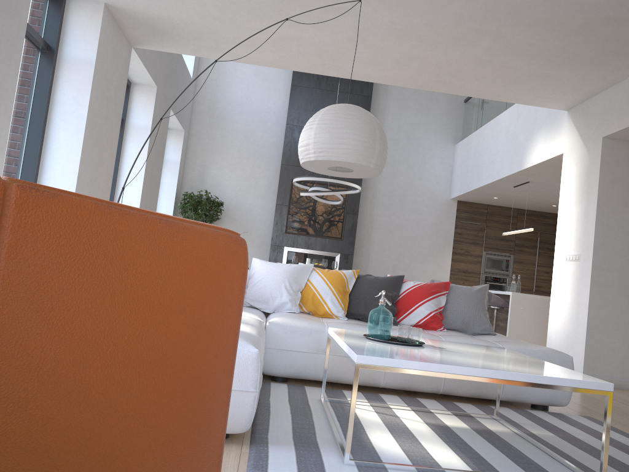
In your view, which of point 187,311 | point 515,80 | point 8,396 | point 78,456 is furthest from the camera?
point 515,80

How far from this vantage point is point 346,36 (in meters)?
5.10

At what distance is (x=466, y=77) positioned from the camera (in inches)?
226

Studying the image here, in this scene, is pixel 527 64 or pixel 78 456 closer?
pixel 78 456

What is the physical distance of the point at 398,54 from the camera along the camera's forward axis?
536 centimetres

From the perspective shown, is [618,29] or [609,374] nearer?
[618,29]

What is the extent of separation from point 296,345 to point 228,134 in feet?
23.4

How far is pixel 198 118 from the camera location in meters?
10.1

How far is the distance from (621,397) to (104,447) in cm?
528

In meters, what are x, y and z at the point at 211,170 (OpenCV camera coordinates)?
(-1.89, -1.20, 10.02)

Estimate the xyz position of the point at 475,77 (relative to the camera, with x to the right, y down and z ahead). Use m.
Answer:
(1.69, -1.65, 5.70)

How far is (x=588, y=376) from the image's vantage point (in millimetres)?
2412

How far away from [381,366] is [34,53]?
169 inches

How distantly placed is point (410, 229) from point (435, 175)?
3.76 ft

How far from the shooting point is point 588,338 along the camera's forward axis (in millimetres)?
5412

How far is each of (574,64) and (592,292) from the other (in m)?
2.23

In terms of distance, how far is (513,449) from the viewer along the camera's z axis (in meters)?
2.68

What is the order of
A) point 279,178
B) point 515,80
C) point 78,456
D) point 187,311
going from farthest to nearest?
1. point 279,178
2. point 515,80
3. point 187,311
4. point 78,456

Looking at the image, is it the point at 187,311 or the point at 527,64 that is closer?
the point at 187,311

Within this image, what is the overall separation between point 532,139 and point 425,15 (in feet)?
10.9

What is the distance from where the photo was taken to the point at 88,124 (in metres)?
4.98

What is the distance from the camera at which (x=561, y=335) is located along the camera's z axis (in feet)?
19.2

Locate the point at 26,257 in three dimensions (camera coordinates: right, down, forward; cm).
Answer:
(-30, 2, 56)
